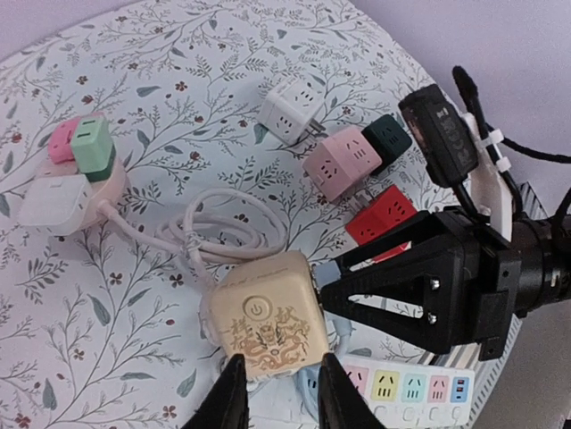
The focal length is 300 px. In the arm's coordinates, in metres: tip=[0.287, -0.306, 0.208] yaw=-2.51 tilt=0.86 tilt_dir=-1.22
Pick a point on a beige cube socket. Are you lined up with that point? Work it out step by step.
Beige cube socket: at (266, 313)
Spot straight below the gripper: (218, 340)
Offset right in the image: about 0.007 m
Offset up in the image: about 0.022 m
Image right, in the arm's axes = (cos(yaw), sin(yaw)) = (cos(-2.51), sin(-2.51)) = (-0.807, -0.590)
Image up, in the arm's axes = (-sin(yaw), cos(yaw)) = (0.590, -0.807)
Move = offset right * image right + offset up * image up = 0.007 * (-0.807, -0.590) + 0.022 * (0.590, -0.807) = (0.007, -0.022) m
Goal = tip + move = (0.287, -0.306) + (0.007, -0.022) = (0.294, -0.328) m
Distance to move = sqrt(0.007^2 + (-0.022)^2) = 0.023 m
Lined up (within 0.02 m)? 0.023 >= 0.02, so no
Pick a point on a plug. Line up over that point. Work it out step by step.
Plug: at (290, 107)
Spot straight below the gripper: (218, 340)
Offset right in the image: about 0.057 m
Offset up in the image: about 0.248 m
Image right, in the arm's axes = (cos(yaw), sin(yaw)) = (cos(-2.51), sin(-2.51)) = (-0.807, -0.590)
Image up, in the arm's axes = (-sin(yaw), cos(yaw)) = (0.590, -0.807)
Move = offset right * image right + offset up * image up = 0.057 * (-0.807, -0.590) + 0.248 * (0.590, -0.807) = (0.100, -0.234) m
Goal = tip + move = (0.287, -0.306) + (0.100, -0.234) = (0.387, -0.540) m
Distance to move = sqrt(0.100^2 + (-0.234)^2) = 0.254 m
Lined up before the move (within 0.02 m)? 0.254 >= 0.02, so no
